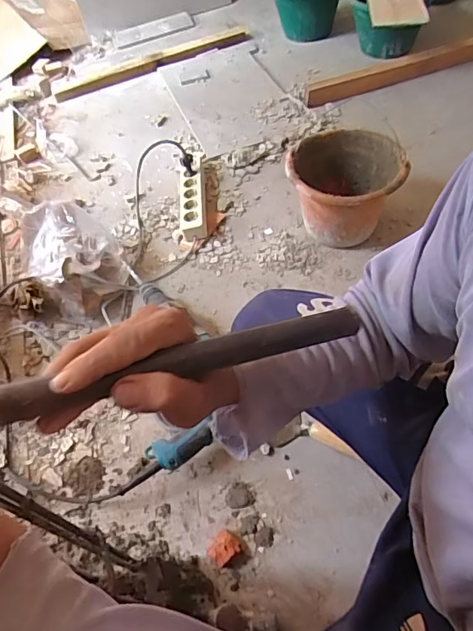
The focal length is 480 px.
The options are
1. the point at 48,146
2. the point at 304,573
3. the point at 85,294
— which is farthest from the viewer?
the point at 48,146

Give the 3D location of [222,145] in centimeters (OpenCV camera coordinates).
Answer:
(-3.9, -48.1, 135.6)

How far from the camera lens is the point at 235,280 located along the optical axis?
41.75 inches

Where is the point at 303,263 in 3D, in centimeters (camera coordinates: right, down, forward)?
(14.7, -11.4, 105.5)

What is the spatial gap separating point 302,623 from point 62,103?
162.9 centimetres

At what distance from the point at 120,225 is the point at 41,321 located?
0.313 meters

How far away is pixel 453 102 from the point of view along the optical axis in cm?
133.7

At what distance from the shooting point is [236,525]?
75.2 cm

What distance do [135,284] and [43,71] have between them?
1.137m

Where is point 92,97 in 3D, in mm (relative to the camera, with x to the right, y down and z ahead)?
(-492, -744, 1633)

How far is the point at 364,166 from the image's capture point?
1.084m

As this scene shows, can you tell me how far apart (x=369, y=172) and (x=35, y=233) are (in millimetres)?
751

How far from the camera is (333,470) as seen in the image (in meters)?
0.784

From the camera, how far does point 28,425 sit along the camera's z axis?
0.905 metres

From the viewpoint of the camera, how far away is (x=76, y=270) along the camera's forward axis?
102.6cm

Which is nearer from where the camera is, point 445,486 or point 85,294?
point 445,486

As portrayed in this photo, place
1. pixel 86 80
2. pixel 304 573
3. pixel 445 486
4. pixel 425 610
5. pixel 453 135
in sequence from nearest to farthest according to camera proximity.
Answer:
pixel 445 486 < pixel 425 610 < pixel 304 573 < pixel 453 135 < pixel 86 80

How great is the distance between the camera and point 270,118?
141.5 centimetres

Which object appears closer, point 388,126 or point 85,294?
point 85,294

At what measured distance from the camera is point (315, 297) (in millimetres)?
637

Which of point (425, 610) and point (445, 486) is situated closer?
point (445, 486)

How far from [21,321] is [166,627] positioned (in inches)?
33.77

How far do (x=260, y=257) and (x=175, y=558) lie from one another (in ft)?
2.076
